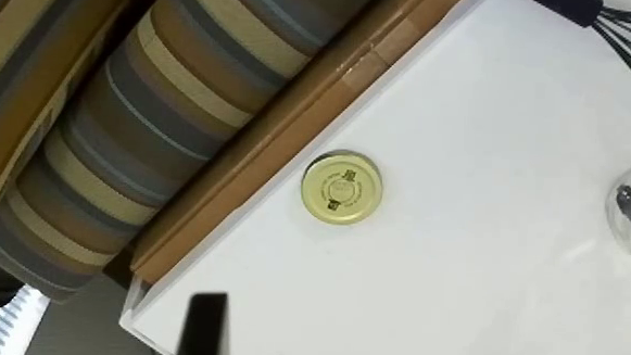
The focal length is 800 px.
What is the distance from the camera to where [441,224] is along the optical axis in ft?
2.228

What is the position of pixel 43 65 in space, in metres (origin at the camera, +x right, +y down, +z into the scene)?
(-0.226, -0.092, 0.666)

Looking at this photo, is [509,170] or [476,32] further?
[509,170]

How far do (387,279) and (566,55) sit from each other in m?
0.242

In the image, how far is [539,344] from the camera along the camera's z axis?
0.744 metres

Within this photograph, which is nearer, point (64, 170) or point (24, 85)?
point (24, 85)

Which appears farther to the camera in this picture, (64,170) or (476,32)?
(64,170)

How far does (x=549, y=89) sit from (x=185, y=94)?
29.6cm

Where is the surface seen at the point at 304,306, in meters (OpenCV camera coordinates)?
(-0.010, 0.119, 0.726)

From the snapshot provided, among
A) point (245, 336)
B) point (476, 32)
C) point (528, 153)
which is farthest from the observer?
point (245, 336)

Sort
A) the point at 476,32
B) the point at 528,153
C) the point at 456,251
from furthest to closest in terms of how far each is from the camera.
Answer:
1. the point at 456,251
2. the point at 528,153
3. the point at 476,32

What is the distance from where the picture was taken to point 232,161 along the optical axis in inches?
28.54

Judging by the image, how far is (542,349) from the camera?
74.5 cm

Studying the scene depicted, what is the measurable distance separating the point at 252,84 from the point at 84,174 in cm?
18.1

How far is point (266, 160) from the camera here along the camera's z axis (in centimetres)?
69.9

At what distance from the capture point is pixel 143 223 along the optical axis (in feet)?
2.542

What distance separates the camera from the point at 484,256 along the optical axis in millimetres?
694

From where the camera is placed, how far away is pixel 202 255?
27.99 inches

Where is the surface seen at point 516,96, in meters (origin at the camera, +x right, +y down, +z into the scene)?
(0.154, -0.062, 0.622)

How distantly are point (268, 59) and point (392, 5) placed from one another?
0.110m

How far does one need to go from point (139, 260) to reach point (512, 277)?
350 millimetres

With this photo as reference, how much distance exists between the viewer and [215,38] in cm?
66.0

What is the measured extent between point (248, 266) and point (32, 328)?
26.77 inches
